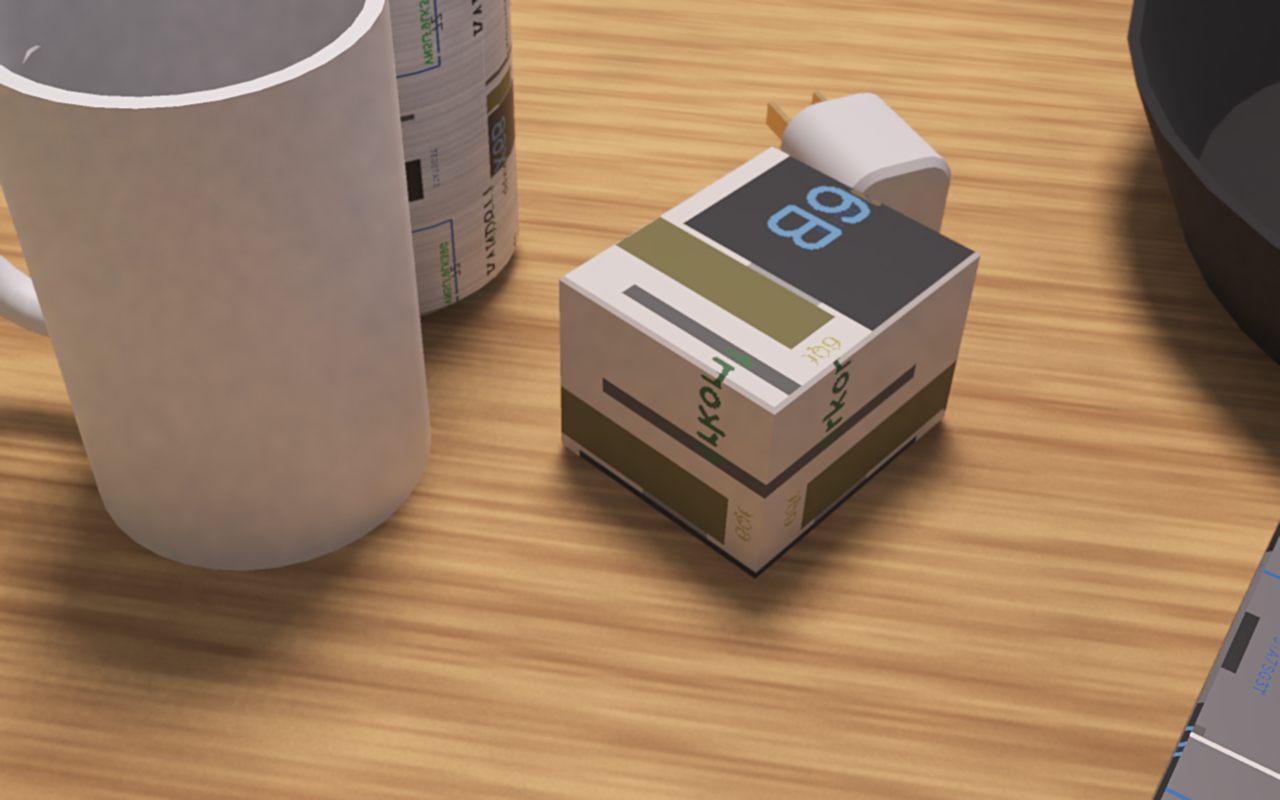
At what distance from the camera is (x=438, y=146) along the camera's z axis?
0.32 m

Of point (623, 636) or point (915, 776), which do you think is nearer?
point (915, 776)

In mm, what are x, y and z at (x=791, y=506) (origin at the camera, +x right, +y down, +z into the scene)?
(29, 20, 289)

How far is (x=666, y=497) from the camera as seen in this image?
301mm

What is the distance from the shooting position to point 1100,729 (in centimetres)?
27.1

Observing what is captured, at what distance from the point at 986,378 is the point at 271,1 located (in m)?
0.17

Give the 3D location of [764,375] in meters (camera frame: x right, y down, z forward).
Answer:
(0.022, -0.004, 0.269)

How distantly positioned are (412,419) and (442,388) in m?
0.03

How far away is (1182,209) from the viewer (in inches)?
13.90

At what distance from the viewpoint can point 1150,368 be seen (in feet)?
1.12

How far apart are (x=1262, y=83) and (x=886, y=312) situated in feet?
0.67

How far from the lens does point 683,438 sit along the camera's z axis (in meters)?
0.29

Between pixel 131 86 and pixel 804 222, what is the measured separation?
5.24 inches

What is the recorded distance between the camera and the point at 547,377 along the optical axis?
1.102 feet

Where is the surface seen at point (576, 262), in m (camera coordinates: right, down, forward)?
(-0.015, -0.033, 0.366)

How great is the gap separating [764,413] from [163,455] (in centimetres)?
10.9

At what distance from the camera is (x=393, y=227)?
26.8 cm

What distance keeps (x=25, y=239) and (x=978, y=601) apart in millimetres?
185

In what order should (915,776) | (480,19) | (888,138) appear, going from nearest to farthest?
(915,776), (480,19), (888,138)

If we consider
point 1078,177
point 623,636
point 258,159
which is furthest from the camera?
point 1078,177

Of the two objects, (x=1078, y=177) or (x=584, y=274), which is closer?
(x=584, y=274)

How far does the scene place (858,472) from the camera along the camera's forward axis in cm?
30.7

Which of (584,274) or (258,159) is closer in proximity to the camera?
(258,159)
